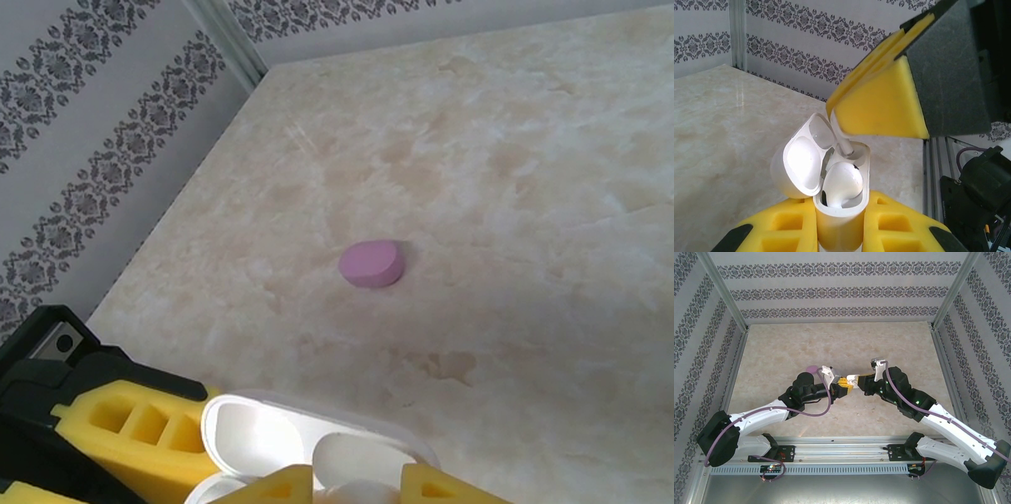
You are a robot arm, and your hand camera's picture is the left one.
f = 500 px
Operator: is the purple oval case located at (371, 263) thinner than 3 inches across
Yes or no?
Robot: yes
